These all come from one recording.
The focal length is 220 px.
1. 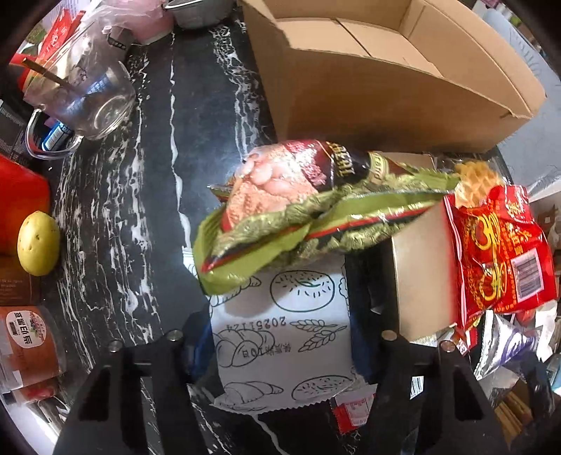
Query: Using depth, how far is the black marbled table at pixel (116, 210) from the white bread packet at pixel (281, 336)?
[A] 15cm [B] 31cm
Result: A
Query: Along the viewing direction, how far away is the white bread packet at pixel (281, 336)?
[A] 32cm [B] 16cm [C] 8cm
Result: C
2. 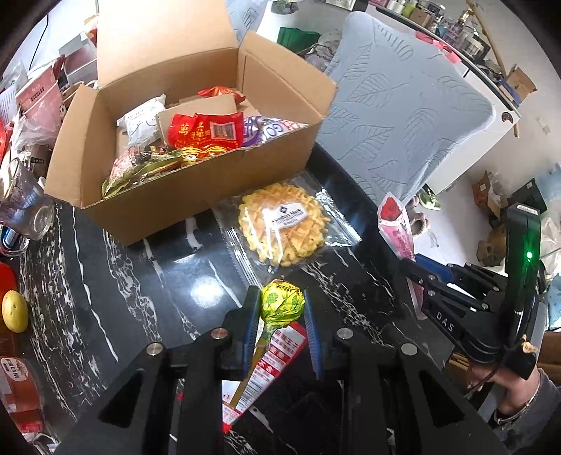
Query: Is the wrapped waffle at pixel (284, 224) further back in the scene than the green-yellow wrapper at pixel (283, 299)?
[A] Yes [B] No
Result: A
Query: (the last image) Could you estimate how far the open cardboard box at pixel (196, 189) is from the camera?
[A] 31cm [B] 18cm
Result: B
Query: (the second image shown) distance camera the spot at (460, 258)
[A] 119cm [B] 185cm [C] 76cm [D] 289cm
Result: A
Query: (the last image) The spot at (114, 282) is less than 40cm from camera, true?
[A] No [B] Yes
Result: B
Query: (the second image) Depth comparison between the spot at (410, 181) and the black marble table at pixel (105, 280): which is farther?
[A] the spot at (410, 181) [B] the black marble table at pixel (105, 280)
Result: A
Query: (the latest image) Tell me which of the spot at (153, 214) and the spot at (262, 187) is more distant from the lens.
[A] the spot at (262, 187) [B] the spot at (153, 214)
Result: A
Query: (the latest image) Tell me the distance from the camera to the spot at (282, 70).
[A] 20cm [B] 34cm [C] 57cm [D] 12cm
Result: A
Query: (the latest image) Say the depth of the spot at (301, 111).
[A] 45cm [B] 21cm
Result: B
